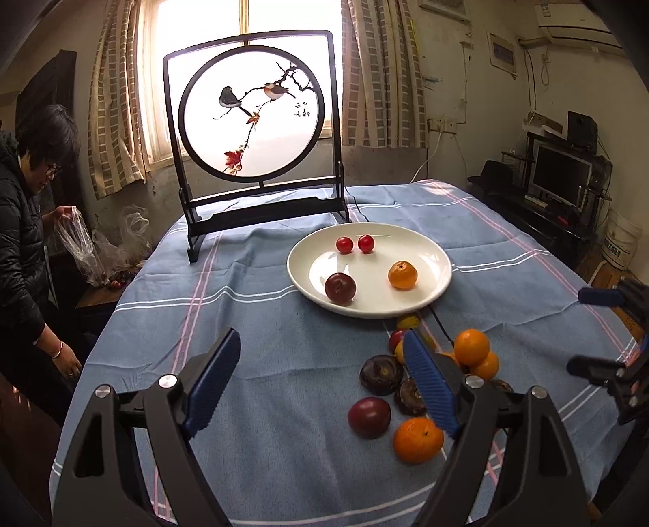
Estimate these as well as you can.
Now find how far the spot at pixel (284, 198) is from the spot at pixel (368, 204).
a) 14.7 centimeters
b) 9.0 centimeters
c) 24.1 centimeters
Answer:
c
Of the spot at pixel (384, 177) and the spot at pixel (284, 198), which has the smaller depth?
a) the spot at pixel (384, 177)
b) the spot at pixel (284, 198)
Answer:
b
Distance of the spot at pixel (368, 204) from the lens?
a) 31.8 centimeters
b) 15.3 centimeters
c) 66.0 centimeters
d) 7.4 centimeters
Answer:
c
